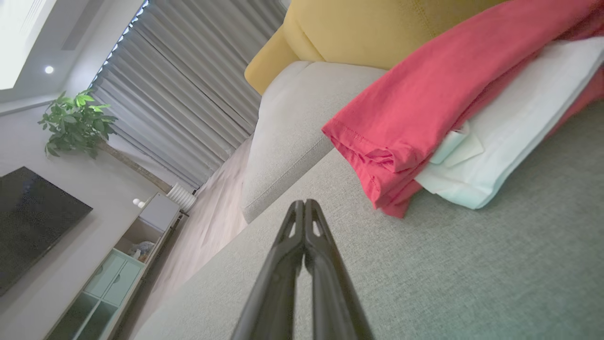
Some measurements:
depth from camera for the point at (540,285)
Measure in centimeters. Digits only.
11.0
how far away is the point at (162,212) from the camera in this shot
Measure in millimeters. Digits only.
2671
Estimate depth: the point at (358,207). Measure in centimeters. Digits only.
23.1
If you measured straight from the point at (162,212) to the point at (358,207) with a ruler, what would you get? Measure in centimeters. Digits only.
297.3
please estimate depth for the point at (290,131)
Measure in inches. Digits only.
26.8
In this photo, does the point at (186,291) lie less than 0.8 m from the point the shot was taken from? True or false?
true
